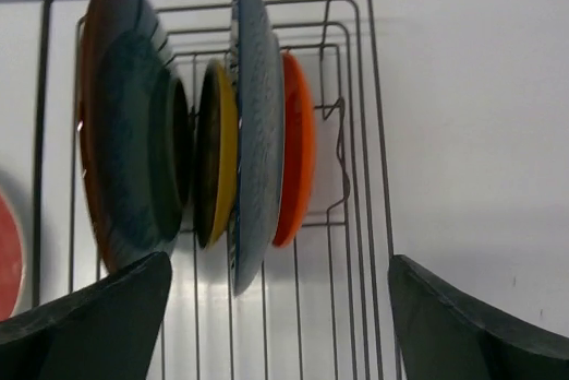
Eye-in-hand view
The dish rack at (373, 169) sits 0.275 meters from the gripper's fingertips.
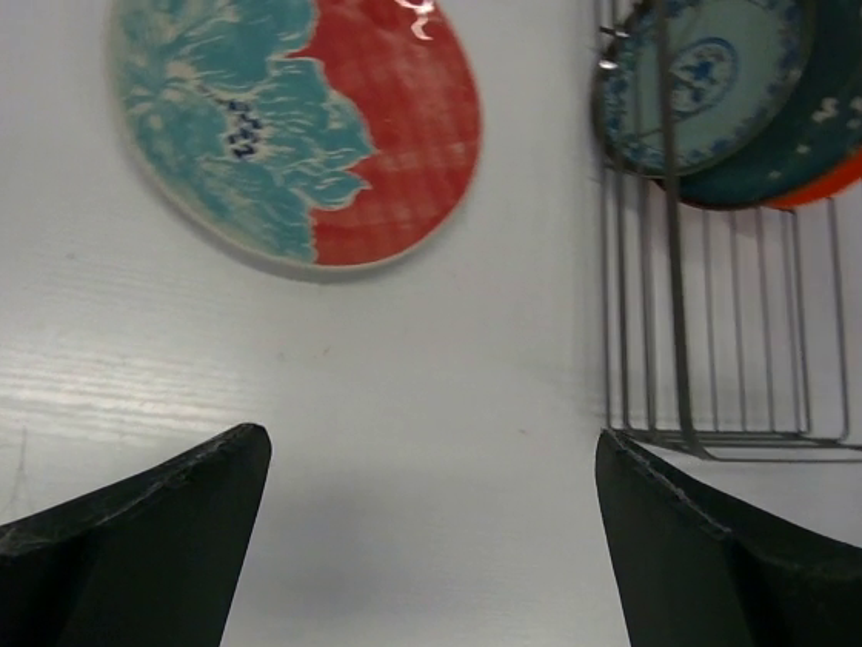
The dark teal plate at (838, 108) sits 0.344 meters from the gripper's fingertips.
